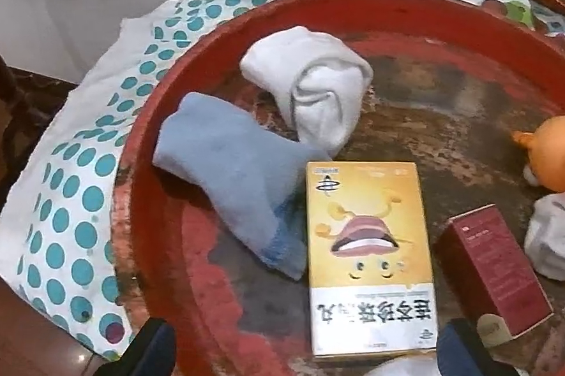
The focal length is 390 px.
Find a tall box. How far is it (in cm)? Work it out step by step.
Position in the image: (369, 258)
Edges: (308, 260), (430, 257)
Span in the image = √((430 − 308)² + (260 − 257)²) = 122 px
True span ≈ 5.1 cm
Distance from the camera = focal length × true span / span in the image = 390 × 5.1 / 122 = 16.3 cm
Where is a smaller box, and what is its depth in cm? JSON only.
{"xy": [497, 277], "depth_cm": 16.0}
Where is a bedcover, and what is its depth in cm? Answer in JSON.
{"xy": [66, 220], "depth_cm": 32.8}
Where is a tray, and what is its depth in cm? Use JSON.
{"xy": [156, 143], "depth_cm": 19.2}
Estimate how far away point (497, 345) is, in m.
0.161
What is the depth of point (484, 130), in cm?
23.9
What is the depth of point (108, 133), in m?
0.374
